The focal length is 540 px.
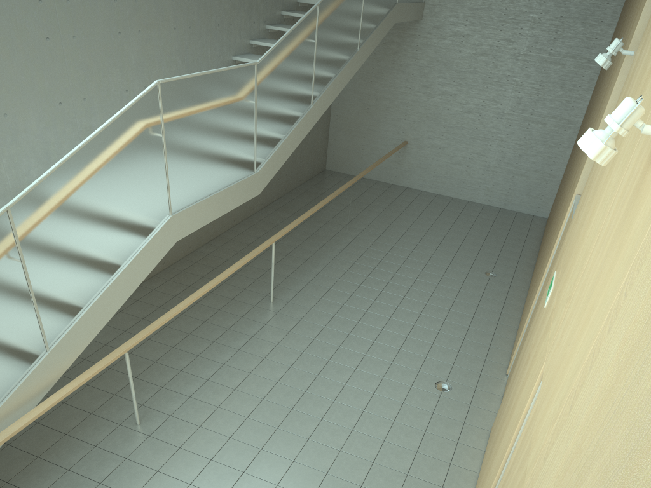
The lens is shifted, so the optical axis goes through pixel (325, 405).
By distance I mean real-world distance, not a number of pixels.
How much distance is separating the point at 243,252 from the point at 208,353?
270cm

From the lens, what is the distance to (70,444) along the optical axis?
15.5 feet

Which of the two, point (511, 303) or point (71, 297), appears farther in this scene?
point (511, 303)

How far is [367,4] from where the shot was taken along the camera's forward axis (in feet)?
23.4

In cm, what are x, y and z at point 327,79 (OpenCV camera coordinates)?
(2, -406, 671)

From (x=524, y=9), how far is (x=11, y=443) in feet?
32.8

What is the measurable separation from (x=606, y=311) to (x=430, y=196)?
1023 cm

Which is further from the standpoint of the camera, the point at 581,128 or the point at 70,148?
the point at 581,128

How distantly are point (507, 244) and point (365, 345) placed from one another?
4405 mm

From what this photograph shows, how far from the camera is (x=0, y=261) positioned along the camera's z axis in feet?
10.7

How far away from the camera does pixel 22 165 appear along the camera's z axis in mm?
4927

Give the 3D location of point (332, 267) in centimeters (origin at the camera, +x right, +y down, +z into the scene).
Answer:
(11, -202, 793)

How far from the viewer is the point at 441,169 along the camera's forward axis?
10744 mm

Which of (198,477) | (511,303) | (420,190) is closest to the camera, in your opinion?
(198,477)

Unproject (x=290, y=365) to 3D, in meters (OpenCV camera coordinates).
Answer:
(-0.38, -0.44, 5.93)

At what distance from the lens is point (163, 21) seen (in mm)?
5965

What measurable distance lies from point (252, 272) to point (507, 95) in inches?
236

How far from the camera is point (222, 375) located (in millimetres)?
5682

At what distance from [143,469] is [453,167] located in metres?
8.98

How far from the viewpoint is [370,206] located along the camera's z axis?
33.1 feet

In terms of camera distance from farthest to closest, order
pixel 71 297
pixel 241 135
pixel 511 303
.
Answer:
pixel 511 303
pixel 241 135
pixel 71 297

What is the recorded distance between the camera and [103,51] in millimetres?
5354

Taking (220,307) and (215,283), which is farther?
(220,307)
